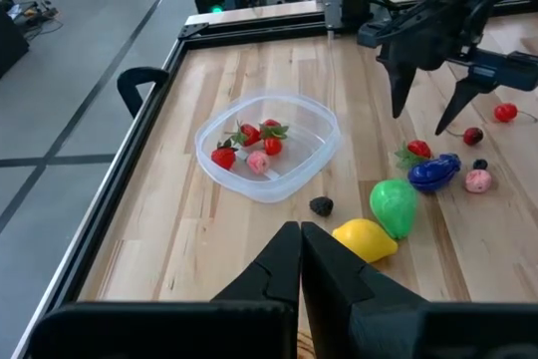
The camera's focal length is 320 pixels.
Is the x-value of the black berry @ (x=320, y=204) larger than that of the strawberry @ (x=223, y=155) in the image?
yes
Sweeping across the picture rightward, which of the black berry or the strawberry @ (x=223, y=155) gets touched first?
the strawberry
